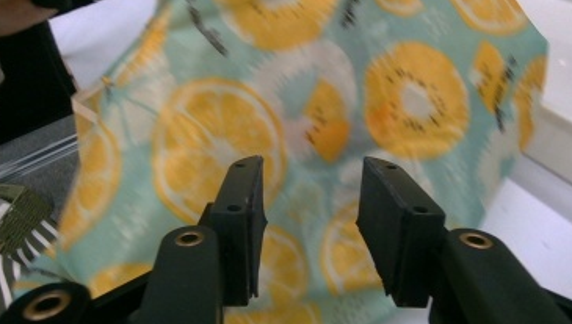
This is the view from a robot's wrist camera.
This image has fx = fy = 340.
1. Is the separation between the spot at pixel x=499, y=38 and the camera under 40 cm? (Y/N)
Y
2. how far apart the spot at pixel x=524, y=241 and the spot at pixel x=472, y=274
14.5 cm
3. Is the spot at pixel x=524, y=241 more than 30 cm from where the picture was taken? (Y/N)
N
